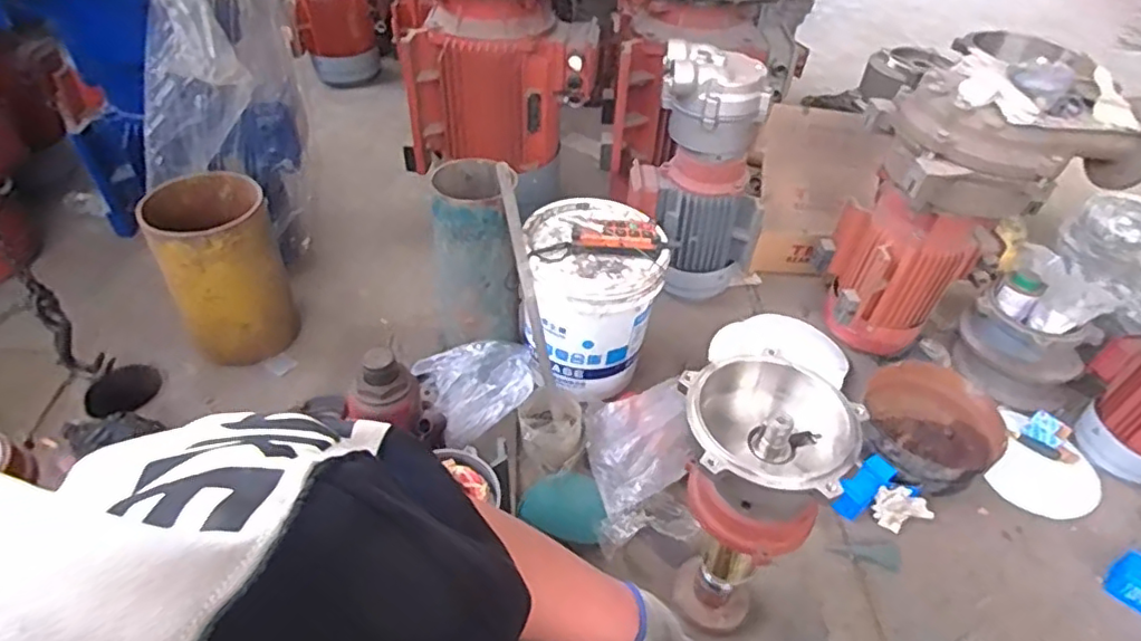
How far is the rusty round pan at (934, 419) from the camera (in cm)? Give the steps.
Opposite edges: (866, 431), (1007, 431)
Actual size ≈ 27.2 cm
Size in the image = 1007 - 866 = 141 px
Focal length ≈ 650 px
Distance = focal length * actual size / size in the image = 650 * 27.2 / 141 = 125.4 cm
